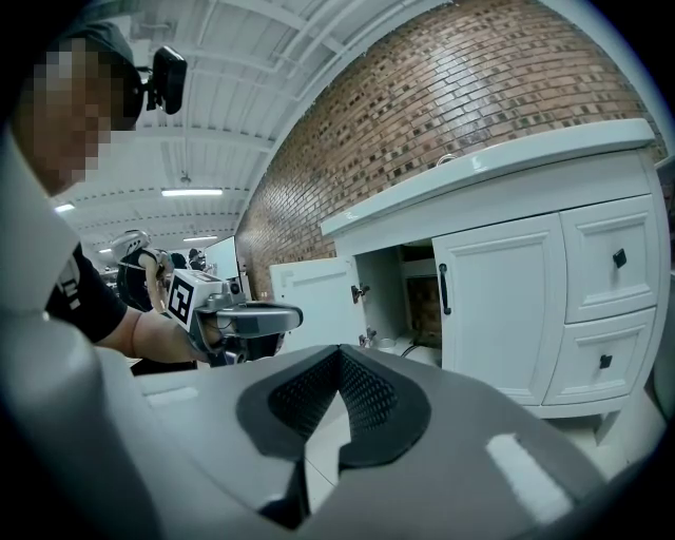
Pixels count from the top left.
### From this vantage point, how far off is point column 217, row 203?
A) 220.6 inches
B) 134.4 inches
B

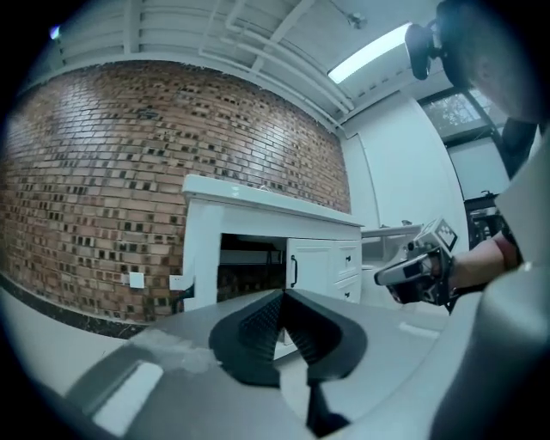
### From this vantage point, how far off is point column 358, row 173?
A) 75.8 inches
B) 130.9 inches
A

